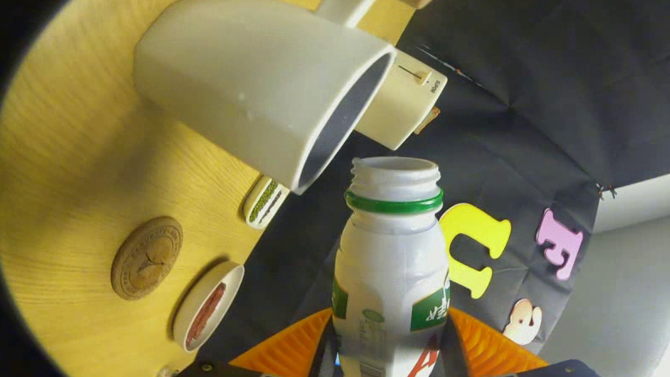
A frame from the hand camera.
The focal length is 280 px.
The point at (388, 6) appears at a camera distance of 36.8 cm.
The direct distance between the point at (543, 120) and the point at (354, 226) works out to 122.9 cm.
The additional distance from the camera to the point at (538, 105), beyond the point at (354, 226), is 75.3 cm.
The image puts the point at (543, 120) at a depth of 90.2 cm.
Between the point at (388, 6) and the point at (573, 269), the distance is 135.9 cm.
The distance from the point at (266, 296) to the point at (538, 105) is 126.8 cm.
The range from the camera to the point at (266, 296) is 72.0 cm.
Measured from the camera, the point at (573, 269) sits behind the point at (409, 218) by 76.6 cm.
